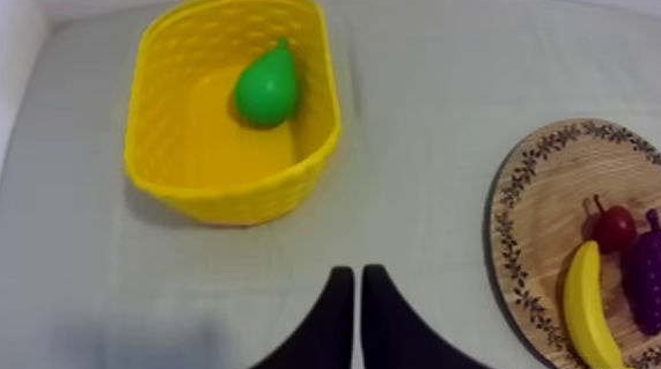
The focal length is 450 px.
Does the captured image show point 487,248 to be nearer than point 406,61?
Yes

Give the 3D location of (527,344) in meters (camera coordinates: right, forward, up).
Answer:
(0.201, 0.406, -0.163)

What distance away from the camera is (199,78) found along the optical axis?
0.51 m

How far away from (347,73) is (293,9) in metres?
0.13

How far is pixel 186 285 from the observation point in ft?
1.42

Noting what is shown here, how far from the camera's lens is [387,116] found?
521 mm

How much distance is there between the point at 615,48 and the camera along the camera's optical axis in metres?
0.58

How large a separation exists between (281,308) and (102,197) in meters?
0.25

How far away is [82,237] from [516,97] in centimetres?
55.3

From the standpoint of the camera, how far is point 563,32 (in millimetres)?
584

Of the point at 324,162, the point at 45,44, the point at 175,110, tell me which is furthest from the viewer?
the point at 45,44

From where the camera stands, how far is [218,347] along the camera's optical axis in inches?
16.04

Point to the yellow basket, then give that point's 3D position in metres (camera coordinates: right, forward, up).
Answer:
[241,198], at (-0.072, 0.358, -0.011)

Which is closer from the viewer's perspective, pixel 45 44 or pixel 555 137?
pixel 555 137

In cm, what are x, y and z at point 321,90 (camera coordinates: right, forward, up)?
(-0.9, 42.5, 9.0)

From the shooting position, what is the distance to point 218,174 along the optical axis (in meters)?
0.48

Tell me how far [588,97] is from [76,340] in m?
0.70

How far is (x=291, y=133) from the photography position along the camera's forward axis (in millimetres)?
492
